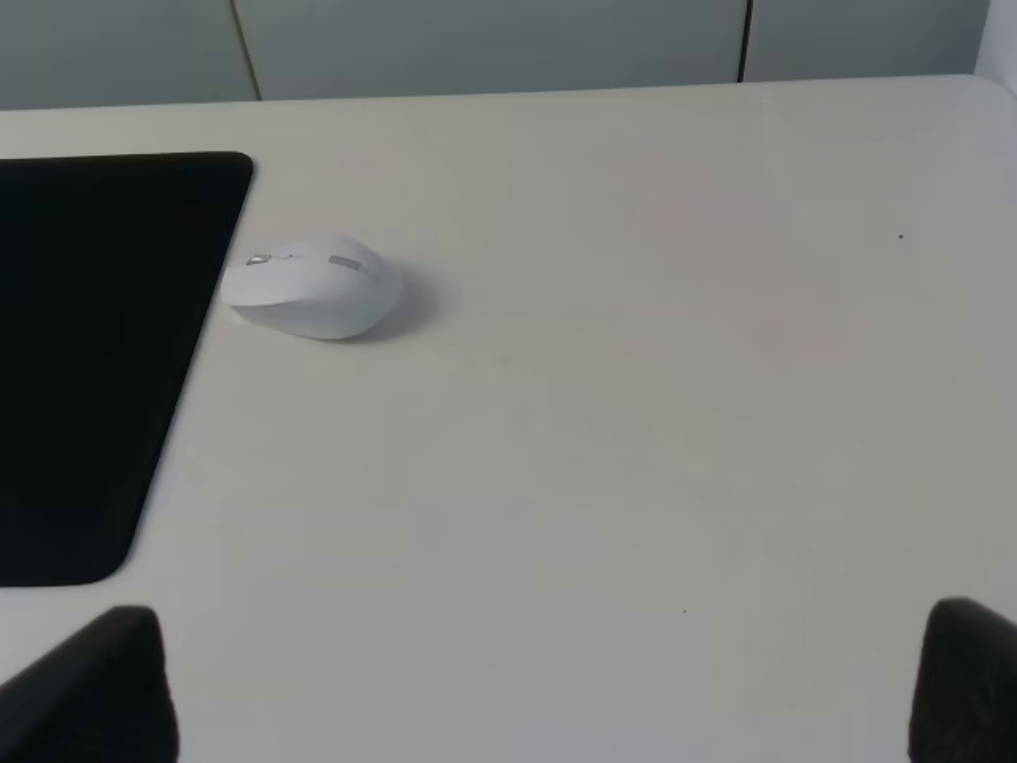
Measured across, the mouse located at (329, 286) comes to 0.05 meters.
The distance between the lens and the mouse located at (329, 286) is 0.50 meters.
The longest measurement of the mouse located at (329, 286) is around 0.09 meters.
